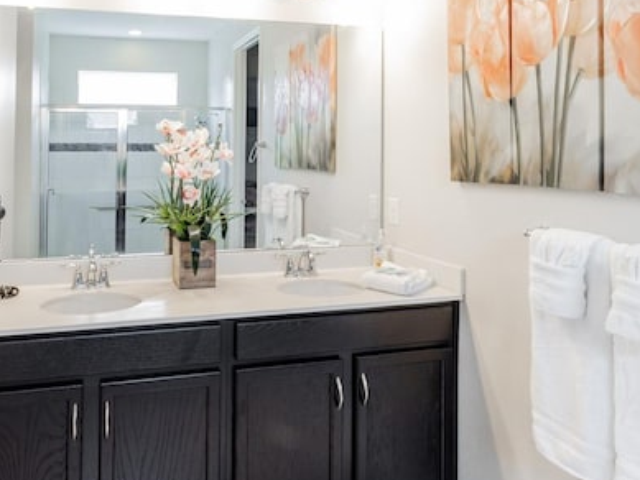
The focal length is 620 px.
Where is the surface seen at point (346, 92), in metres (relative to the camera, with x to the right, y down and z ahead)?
(0.11, -0.65, 2.79)

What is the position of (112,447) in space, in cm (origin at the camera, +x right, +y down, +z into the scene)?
(-64, 65, 190)

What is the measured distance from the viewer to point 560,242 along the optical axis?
5.47 feet

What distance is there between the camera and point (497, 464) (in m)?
2.11

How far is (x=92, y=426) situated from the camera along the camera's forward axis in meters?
1.87

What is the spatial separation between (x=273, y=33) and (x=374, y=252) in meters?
1.05

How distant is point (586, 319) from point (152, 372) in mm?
1262

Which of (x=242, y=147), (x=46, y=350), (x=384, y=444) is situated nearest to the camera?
(x=46, y=350)

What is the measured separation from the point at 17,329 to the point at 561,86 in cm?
170

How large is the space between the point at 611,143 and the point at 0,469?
1913mm

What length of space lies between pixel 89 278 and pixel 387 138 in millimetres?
1394

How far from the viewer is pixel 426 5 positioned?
244 centimetres

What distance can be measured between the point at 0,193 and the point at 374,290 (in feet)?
4.82

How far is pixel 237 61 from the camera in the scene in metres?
2.64

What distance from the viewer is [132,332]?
6.24 ft

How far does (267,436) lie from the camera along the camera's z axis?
2077mm

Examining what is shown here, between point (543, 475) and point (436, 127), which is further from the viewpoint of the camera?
point (436, 127)

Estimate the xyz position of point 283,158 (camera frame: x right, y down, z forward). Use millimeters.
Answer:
(-160, -355, 2724)

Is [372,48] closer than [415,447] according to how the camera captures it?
No

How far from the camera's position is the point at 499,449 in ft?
6.90

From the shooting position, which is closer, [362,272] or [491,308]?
[491,308]

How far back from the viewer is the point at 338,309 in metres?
2.14

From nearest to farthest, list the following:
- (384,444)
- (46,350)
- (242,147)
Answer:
1. (46,350)
2. (384,444)
3. (242,147)
